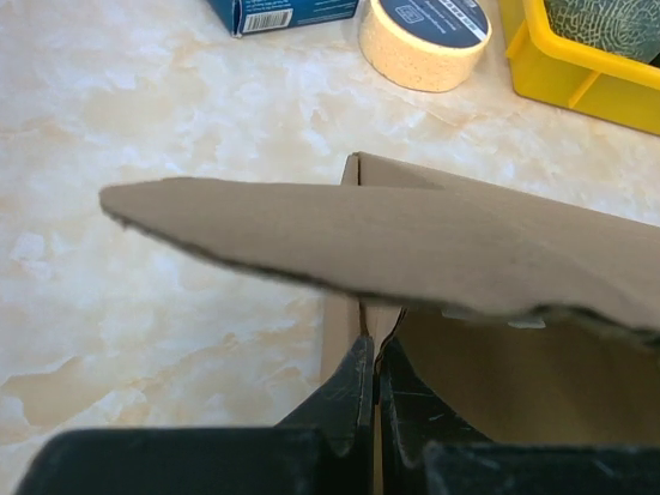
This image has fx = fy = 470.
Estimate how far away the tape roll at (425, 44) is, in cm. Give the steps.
Physical size ≈ 9.8 cm
Opposite edges: (361, 46), (485, 46)
Size in the image = 485 − 361 = 124 px
Depth = focal length × physical size / size in the image = 470 × 9.8 / 124 = 37.1 cm
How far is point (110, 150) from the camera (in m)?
0.274
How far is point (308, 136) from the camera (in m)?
0.322
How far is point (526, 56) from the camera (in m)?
0.391
